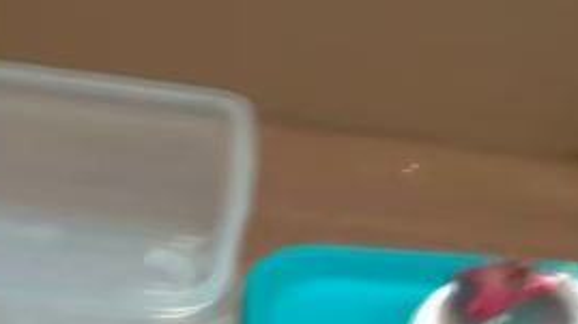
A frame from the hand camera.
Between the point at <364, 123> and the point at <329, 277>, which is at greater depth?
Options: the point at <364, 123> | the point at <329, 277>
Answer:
the point at <364, 123>
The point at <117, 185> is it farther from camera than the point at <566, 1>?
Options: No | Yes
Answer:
No
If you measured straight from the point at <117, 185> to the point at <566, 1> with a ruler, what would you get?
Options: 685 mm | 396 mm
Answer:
396 mm
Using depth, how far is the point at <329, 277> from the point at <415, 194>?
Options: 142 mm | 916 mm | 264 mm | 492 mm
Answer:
142 mm
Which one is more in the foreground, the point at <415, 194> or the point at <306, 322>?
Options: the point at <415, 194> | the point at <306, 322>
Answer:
the point at <306, 322>
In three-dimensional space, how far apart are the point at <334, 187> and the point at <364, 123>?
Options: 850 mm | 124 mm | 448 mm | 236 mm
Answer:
124 mm
